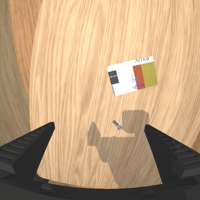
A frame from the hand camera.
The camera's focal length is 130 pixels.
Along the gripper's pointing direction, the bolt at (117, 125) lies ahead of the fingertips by 12.7 cm.
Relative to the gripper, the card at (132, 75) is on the right.
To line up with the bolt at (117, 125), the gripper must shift right.
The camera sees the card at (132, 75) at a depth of 21.5 cm.
